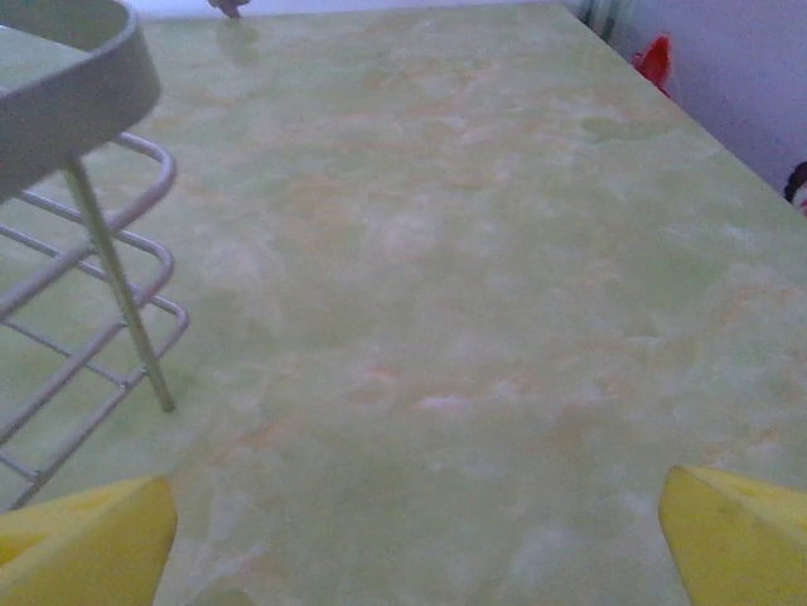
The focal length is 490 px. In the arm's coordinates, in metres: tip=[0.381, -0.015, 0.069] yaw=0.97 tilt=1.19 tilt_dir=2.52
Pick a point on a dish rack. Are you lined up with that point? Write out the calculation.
Dish rack: pixel (77, 110)
Spot straight below the gripper: (410, 576)
Offset right in the image ≈ -0.057 m
Offset up in the image ≈ 0.042 m
Image right, in the arm's axes = (cos(yaw), sin(yaw)) = (cos(0.97), sin(0.97)) = (0.565, 0.825)
Image up, in the arm's axes = (-sin(yaw), cos(yaw)) = (-0.825, 0.565)
Move = offset right × image right + offset up × image up = -0.057 × (0.565, 0.825) + 0.042 × (-0.825, 0.565) = (-0.067, -0.023) m
Target = tip + move = (0.381, -0.015) + (-0.067, -0.023) = (0.314, -0.038) m
Length of the move = √((-0.067)² + (-0.023)²) = 0.071 m
Lined up (within 0.02 m)? 0.071 ≥ 0.02, so no
